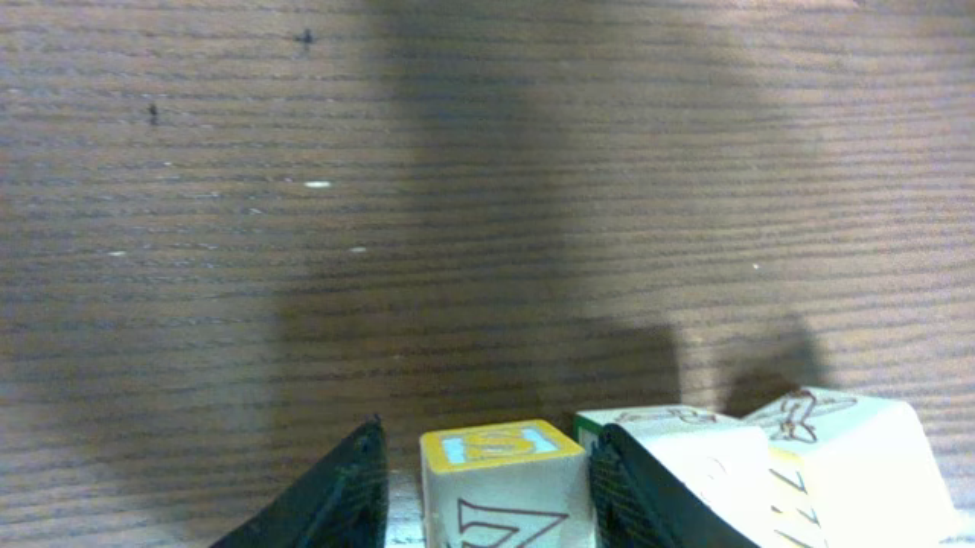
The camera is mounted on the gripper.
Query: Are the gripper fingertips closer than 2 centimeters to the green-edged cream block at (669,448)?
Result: no
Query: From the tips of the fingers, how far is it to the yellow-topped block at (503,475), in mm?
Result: 15 millimeters from the fingertips.
